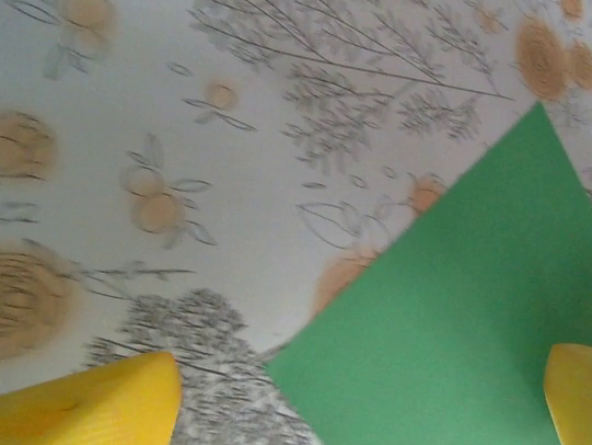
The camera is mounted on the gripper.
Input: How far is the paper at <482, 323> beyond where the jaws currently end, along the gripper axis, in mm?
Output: 79 mm.
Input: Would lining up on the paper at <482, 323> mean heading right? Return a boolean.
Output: True
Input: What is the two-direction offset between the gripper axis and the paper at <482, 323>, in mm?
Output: 55 mm to the right, 55 mm down.
